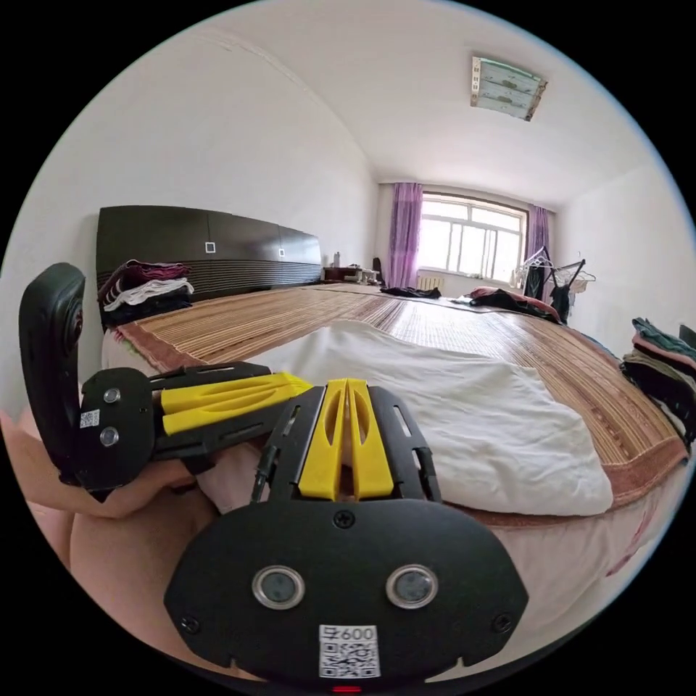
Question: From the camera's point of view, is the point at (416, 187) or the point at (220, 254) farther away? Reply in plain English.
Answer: Probably the point at (416, 187).

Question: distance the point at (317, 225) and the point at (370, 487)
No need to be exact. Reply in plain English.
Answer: About 3.1 metres.

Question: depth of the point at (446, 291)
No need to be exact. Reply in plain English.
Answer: Depth: 4.3 metres.

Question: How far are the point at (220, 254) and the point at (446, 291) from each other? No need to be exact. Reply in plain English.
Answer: They're about 4.5 metres apart.

